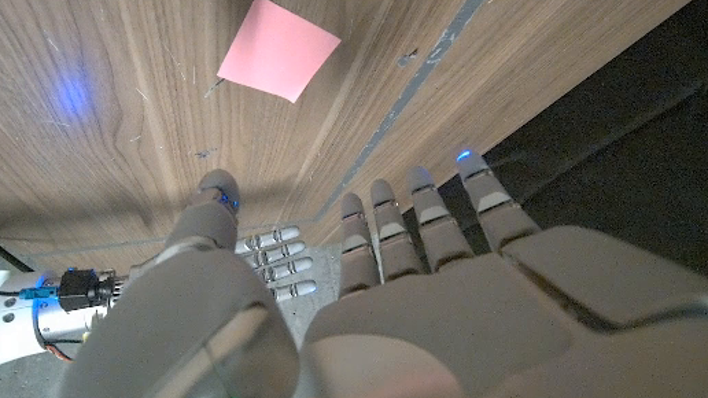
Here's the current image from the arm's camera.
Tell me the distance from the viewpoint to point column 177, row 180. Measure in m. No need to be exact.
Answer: 0.37
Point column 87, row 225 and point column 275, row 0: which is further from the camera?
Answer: point column 87, row 225
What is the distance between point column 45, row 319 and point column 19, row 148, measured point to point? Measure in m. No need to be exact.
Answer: 0.15
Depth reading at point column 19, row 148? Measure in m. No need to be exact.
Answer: 0.25
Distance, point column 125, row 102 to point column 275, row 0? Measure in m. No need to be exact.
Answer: 0.15
